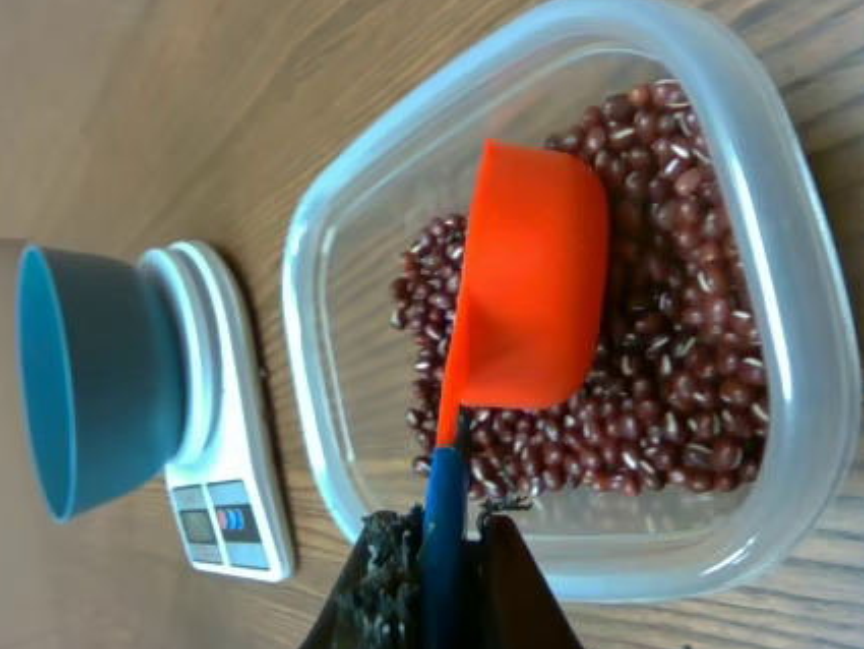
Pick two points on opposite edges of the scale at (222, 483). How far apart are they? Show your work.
True span ≈ 21.4 cm
Edge pixels: (176, 242), (241, 576)
Span in pixels = sqrt((241 - 176)^2 + (576 - 242)^2) = 340 px
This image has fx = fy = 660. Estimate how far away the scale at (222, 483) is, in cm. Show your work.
Distance from the camera = focal length * true span / span in pixels = 660 * 21.4 / 340 = 41.5 cm
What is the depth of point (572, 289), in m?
0.140
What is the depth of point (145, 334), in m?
0.373
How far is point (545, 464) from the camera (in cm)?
18.8
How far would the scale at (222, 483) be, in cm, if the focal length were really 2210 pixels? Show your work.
Distance from the camera = focal length * true span / span in pixels = 2210 * 21.4 / 340 = 139.1 cm
